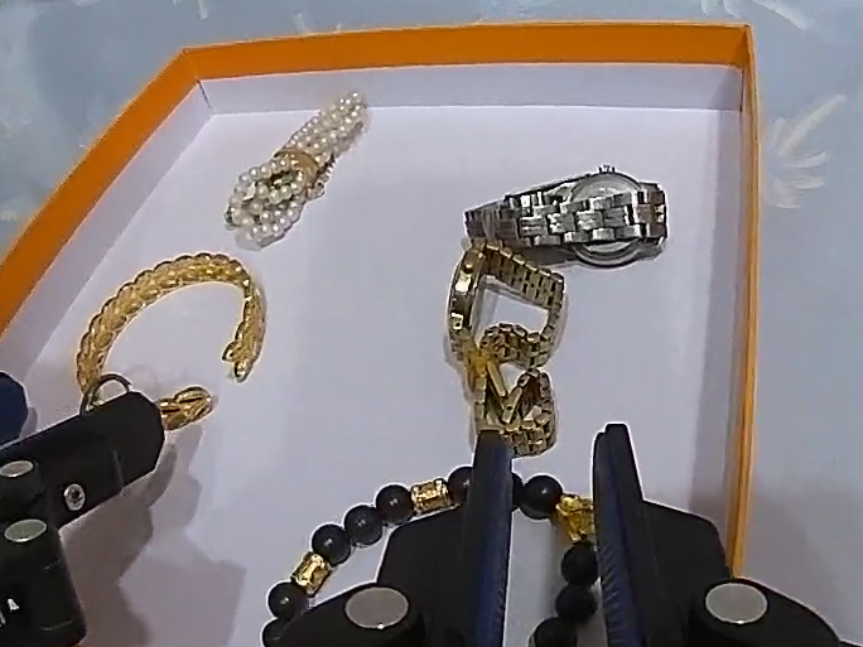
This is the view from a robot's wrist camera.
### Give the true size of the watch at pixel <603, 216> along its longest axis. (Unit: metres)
0.042 m.

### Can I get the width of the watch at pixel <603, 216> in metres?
0.022 m.

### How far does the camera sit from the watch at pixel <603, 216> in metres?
0.199 m.

